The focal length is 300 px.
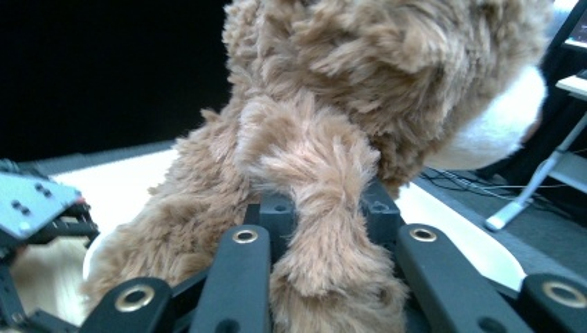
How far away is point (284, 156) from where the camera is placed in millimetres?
84

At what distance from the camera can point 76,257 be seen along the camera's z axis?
32.8 centimetres

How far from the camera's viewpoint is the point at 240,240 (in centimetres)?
7.1

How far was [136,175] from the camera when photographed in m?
0.452

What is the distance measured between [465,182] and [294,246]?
2082 mm

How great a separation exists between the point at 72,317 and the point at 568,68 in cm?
212.8

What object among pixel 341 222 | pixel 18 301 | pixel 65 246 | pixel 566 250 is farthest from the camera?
pixel 566 250

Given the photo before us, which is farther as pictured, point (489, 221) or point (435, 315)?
point (489, 221)

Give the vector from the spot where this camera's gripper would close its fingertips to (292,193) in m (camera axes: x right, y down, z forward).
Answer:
(-0.009, 0.001, -0.031)

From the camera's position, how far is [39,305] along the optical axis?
0.282 m

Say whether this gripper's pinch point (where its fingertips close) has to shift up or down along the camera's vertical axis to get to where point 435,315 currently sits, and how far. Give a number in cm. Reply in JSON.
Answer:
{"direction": "down", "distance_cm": 2.0}

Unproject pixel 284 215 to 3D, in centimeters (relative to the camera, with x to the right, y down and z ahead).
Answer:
(-0.2, 1.3, 7.6)

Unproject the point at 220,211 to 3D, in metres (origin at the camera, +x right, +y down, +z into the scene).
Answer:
(-0.022, 0.014, 0.093)

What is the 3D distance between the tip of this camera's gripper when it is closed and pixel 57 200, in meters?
0.238

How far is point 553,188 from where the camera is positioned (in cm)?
172.4

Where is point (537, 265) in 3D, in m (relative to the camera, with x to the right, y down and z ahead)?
(1.117, 0.453, 1.363)

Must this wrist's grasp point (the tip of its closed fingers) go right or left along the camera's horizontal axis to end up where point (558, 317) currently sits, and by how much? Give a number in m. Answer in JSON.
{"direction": "right", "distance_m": 0.036}

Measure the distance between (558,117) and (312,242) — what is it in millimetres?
2124

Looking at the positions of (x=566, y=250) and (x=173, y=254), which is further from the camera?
(x=566, y=250)

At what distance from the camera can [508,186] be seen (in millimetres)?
1826

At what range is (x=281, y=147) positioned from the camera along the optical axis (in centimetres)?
8.6

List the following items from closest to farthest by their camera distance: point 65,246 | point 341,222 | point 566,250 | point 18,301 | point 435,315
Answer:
point 435,315 < point 341,222 < point 18,301 < point 65,246 < point 566,250

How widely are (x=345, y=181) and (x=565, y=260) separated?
1.913 meters

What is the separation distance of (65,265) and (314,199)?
358mm

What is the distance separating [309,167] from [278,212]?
15mm

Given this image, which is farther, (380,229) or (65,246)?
(65,246)

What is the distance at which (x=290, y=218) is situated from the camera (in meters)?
0.076
